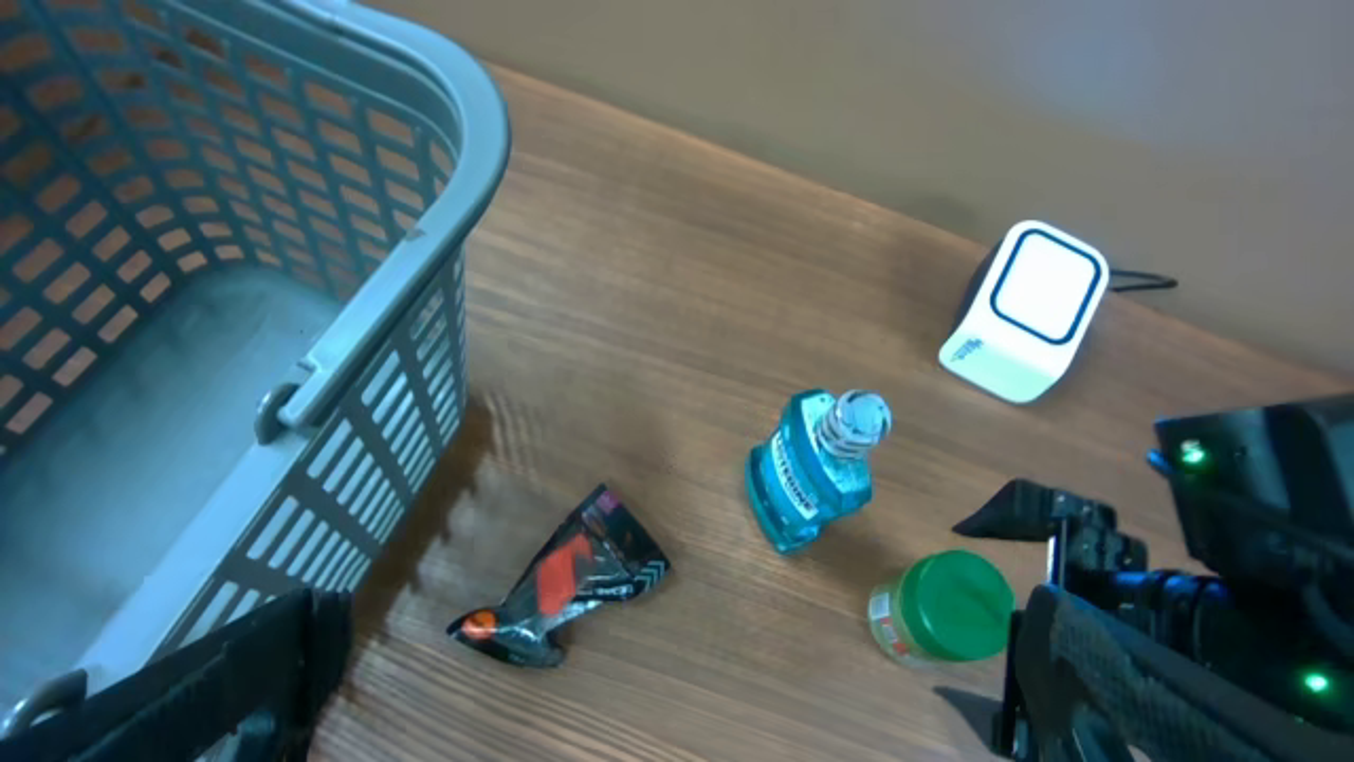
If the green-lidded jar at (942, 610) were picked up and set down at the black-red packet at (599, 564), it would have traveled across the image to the left.
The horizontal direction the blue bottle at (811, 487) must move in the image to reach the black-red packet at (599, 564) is left.
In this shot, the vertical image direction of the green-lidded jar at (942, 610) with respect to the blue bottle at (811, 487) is down.
